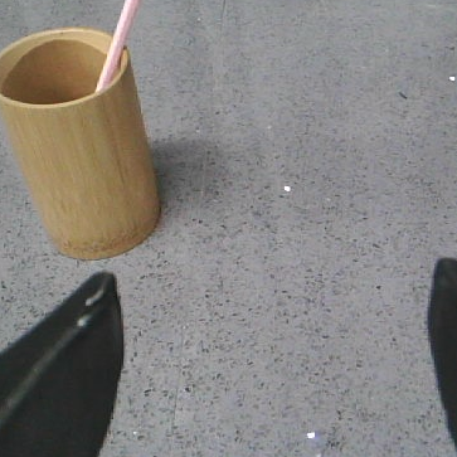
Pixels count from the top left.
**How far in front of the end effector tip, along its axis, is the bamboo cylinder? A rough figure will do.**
22 cm

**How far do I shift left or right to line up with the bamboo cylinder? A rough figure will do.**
11 cm left

